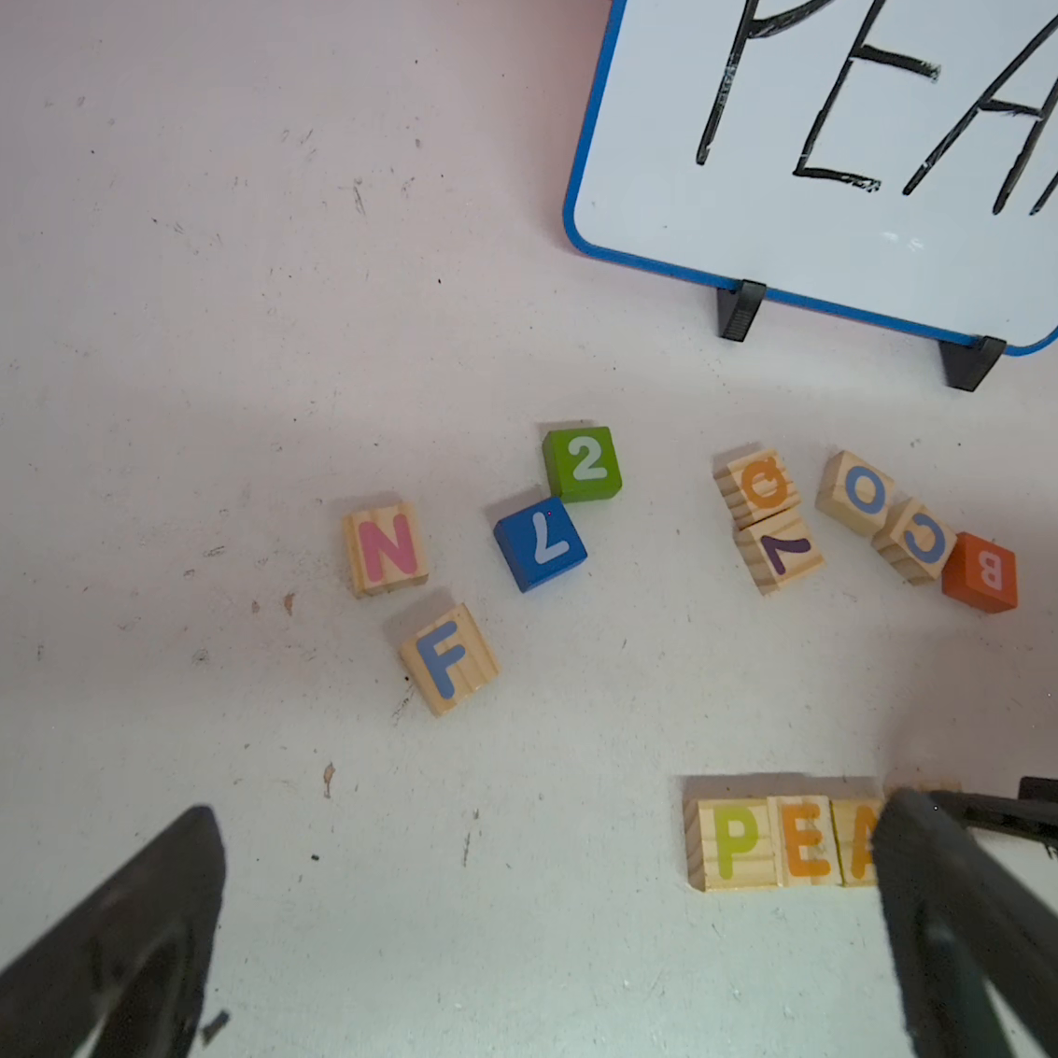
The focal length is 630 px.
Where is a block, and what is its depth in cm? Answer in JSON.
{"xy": [536, 534], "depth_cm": 26.4}
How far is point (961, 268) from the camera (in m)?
0.333
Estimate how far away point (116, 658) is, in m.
0.226
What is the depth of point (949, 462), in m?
0.350
